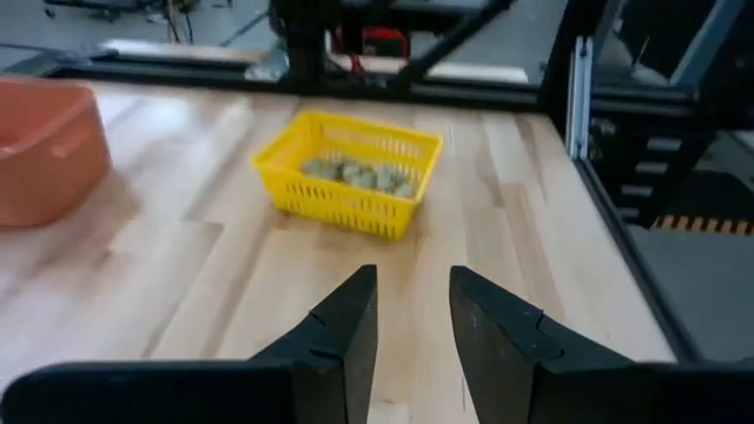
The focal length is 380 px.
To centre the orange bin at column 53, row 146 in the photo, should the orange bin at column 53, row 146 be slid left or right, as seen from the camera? right
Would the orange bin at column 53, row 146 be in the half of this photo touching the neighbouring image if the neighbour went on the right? no
